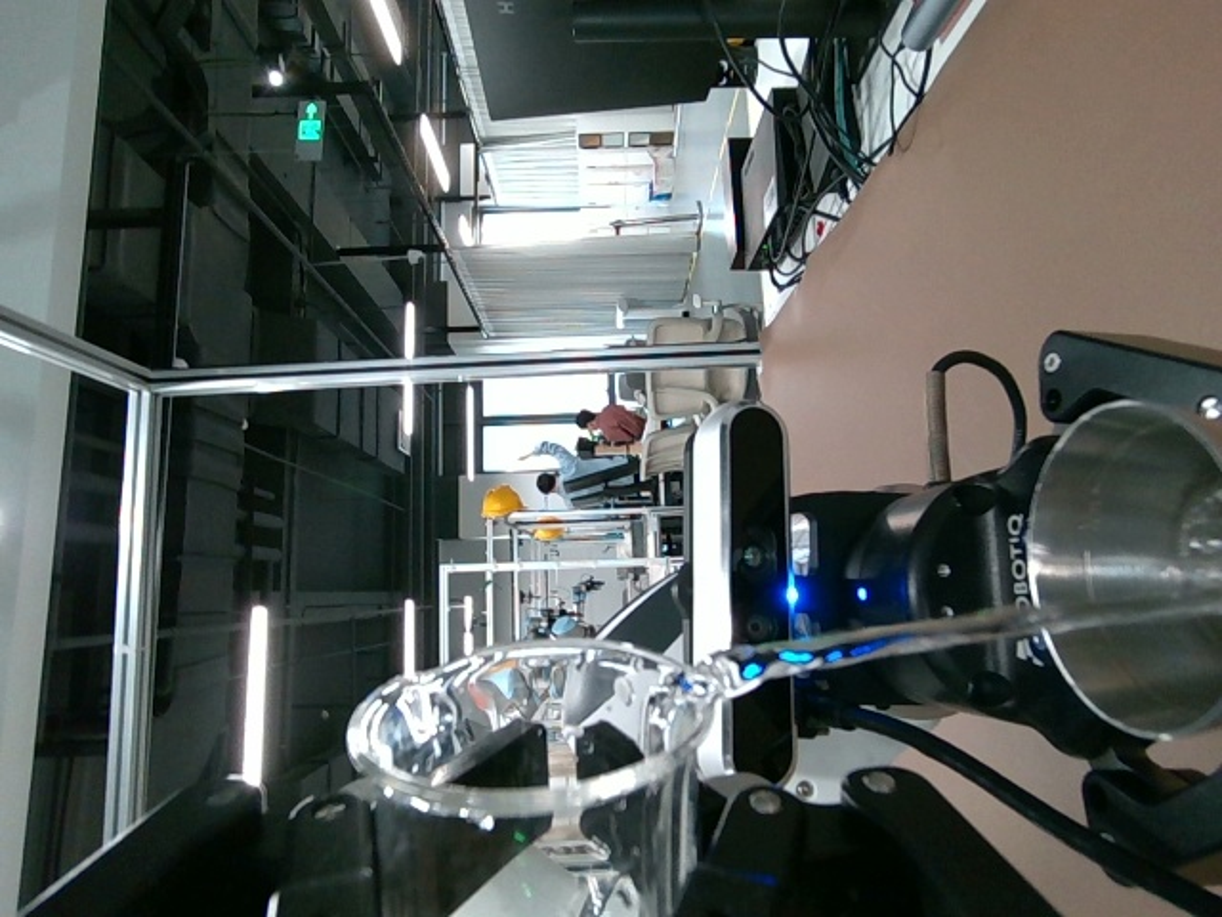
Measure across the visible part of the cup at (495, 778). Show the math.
Actual size ≈ 4.9 cm
Edges: (367, 778), (695, 778)
Size in pixels = 695 − 367 = 328 px
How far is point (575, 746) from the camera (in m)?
0.134
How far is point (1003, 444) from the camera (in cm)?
55.9
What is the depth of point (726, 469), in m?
0.198
